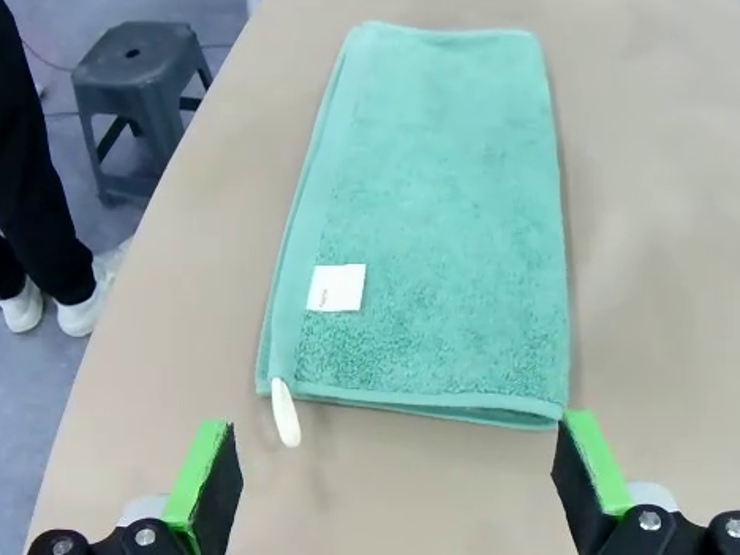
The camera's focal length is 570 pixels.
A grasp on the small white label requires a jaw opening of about 1.2 inches.
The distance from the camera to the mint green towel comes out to 15.0 inches.
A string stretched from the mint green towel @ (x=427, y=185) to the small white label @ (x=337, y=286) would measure 3.9 inches.
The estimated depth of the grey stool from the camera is 44.7 inches.
